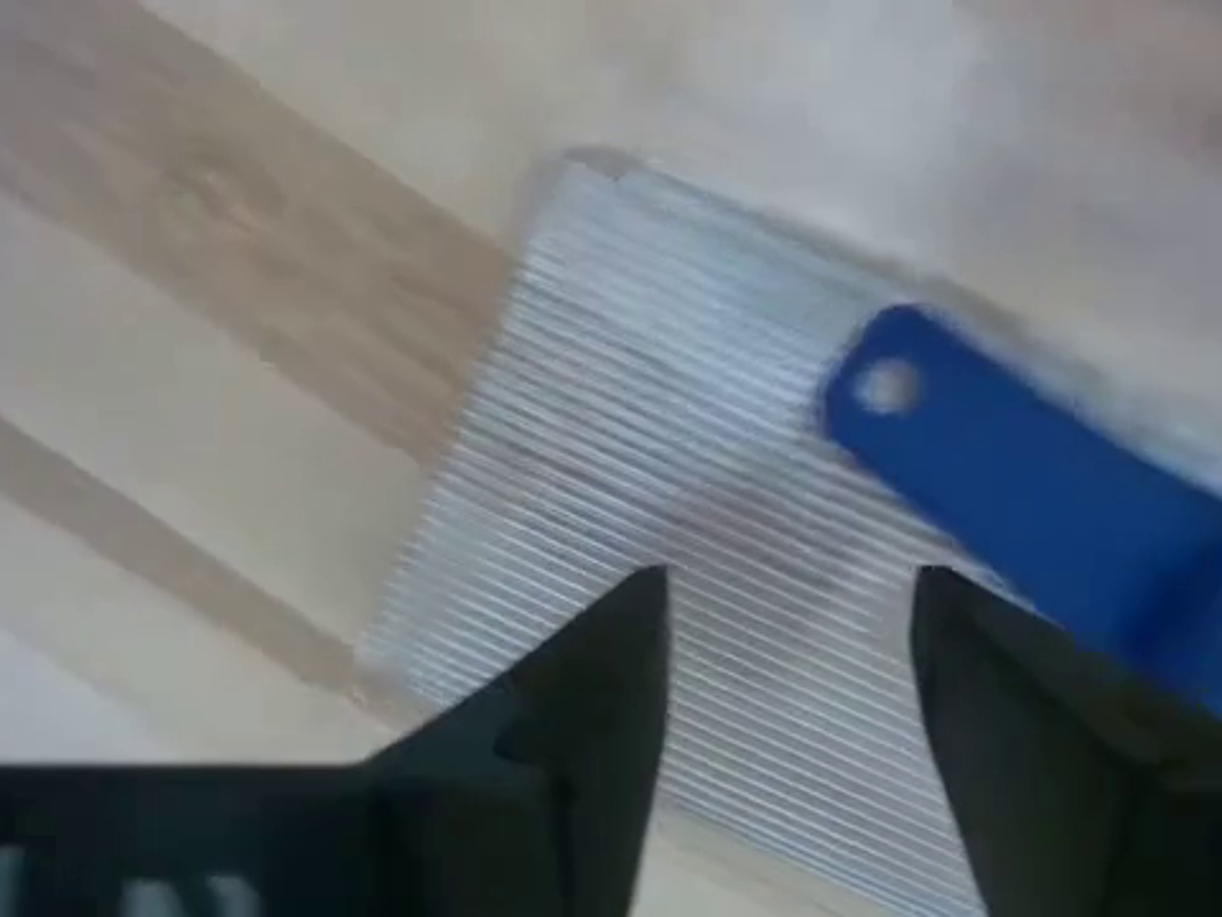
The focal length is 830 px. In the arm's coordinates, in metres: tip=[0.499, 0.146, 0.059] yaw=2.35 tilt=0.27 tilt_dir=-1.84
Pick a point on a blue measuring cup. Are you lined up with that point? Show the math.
Blue measuring cup: at (1116, 548)
Where the gripper would land: (810, 517)
Gap right in the picture ≈ 0.058 m
Gap up in the picture ≈ -0.004 m
Picture right, in the arm's axes = (cos(yaw), sin(yaw)) = (cos(2.35), sin(2.35)) = (-0.703, 0.711)
Picture up, in the arm's axes = (-sin(yaw), cos(yaw)) = (-0.711, -0.703)
Move = gap right × picture right + gap up × picture up = 0.058 × (-0.703, 0.711) + (-0.004) × (-0.711, -0.703) = (-0.038, 0.044) m
Target = tip + move = (0.499, 0.146) + (-0.038, 0.044) = (0.461, 0.190) m
Distance to move = √((-0.038)² + 0.044²) = 0.058 m
Lined up (within 0.02 m)? 0.058 ≥ 0.02, so no
